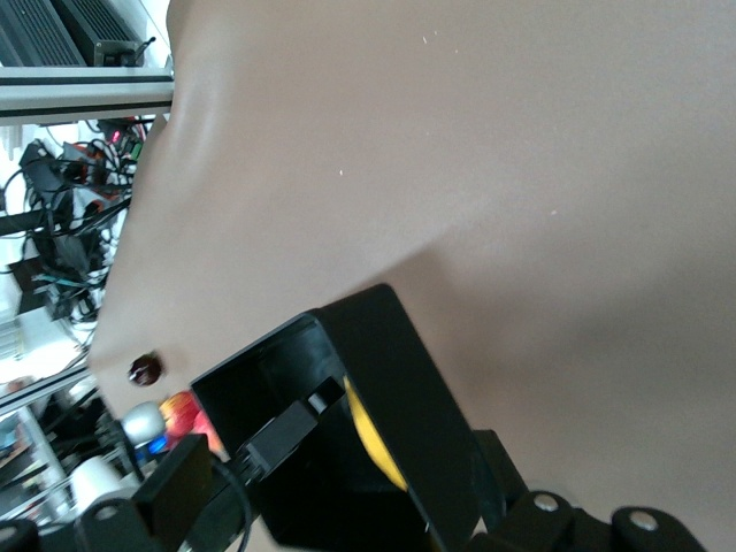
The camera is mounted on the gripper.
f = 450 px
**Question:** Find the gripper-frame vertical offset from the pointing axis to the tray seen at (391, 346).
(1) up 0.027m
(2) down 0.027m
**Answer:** 2

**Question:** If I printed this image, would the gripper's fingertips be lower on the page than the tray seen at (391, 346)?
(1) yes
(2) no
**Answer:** 1

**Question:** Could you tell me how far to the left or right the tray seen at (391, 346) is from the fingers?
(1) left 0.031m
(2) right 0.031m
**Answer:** 2

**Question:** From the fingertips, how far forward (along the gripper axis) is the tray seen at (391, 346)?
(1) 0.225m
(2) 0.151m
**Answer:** 1

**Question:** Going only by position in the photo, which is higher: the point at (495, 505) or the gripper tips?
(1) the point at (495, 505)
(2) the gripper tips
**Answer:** 2

